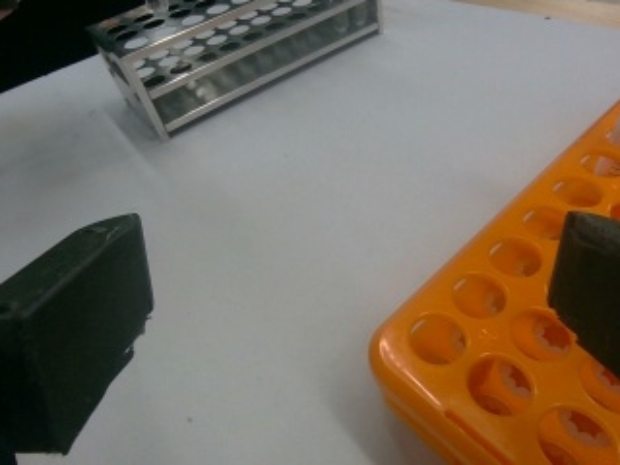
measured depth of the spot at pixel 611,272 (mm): 70
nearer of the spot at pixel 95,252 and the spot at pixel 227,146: spot at pixel 95,252
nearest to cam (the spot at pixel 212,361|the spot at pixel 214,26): spot at pixel 212,361
